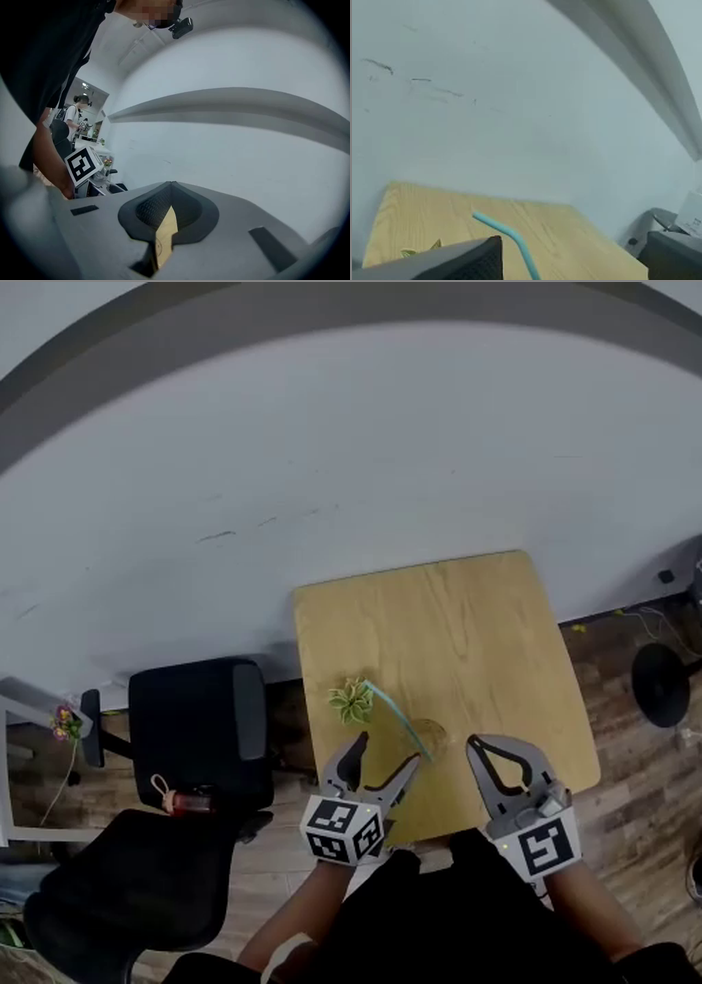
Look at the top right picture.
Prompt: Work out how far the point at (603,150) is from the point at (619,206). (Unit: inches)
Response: Measured point to point, the point at (603,150) and the point at (619,206) are 16.9 inches apart.

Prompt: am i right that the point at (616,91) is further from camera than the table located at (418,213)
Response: Yes.

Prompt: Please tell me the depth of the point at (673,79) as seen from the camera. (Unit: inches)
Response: The estimated depth of the point at (673,79) from the camera is 27.6 inches.

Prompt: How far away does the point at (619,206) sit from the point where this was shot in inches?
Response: The point at (619,206) lies at roughly 34.6 inches from the camera.

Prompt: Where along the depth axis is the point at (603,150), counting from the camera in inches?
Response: The point at (603,150) sits 27.9 inches from the camera.

